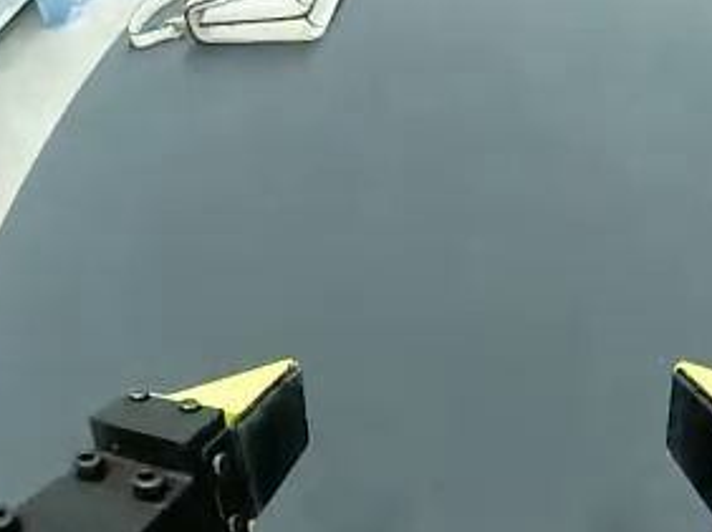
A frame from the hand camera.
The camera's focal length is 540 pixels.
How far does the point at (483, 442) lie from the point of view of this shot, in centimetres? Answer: 23.1cm.
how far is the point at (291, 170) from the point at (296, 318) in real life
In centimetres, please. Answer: Somewhere around 11.4cm.
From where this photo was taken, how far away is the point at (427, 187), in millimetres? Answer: Roughly 323mm from the viewpoint.
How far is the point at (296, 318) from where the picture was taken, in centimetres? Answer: I'd estimate 28.9cm.
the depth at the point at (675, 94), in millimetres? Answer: About 332mm.
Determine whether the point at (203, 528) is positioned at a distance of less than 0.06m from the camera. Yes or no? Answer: No
